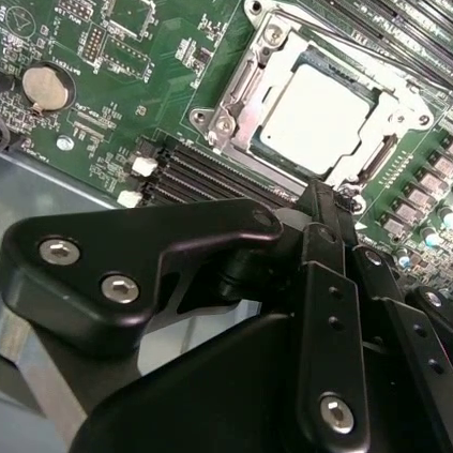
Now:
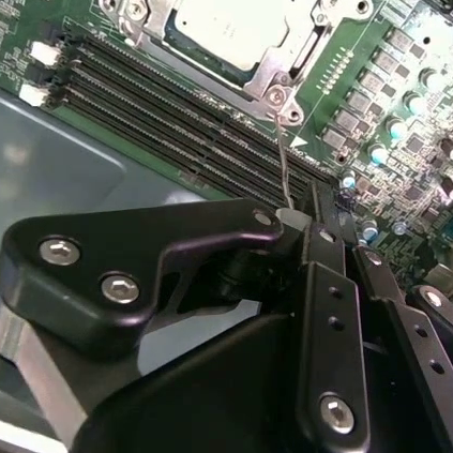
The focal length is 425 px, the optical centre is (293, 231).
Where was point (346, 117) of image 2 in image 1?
[405, 209]
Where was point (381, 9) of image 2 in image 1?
[440, 120]
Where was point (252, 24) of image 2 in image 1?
[329, 137]
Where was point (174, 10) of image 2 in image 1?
[260, 126]
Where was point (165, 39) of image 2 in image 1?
[250, 149]
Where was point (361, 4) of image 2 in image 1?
[422, 117]
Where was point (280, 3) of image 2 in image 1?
[354, 121]
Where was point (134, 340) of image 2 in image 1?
on the gripper
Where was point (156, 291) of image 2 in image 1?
on the gripper
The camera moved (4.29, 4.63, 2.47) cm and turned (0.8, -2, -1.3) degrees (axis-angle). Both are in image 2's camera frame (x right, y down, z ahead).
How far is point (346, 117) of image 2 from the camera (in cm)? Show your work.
In image 1: (405, 209)
Lens distortion: small
Without the rotation = (405, 209) rotated by (-0.8, 2, 1.3) degrees = (421, 217)
Shift in y = 217 − 117 = 100 px
Pixels from centre = 217 − 231 = -14 px
Depth = (focal length × move down − pixels from centre × move ahead) / shift = (425 × 4.63 − (-14) × 2.47) / 100 = (1967.75 − (-34.58)) / 100 = 2002.33 / 100 = 20.0 cm
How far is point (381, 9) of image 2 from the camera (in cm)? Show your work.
In image 1: (440, 120)
Lens distortion: small
Without the rotation = (440, 120) rotated by (-0.8, 2, 1.3) degrees = (459, 128)
Shift in y = 128 − 9 = 119 px
Pixels from centre = 128 − 231 = -103 px
Depth = (focal length × move down − pixels from centre × move ahead) / shift = (425 × 4.63 − (-103) × 2.47) / 119 = (1967.75 − (-254.41)) / 119 = 2222.16 / 119 = 18.7 cm
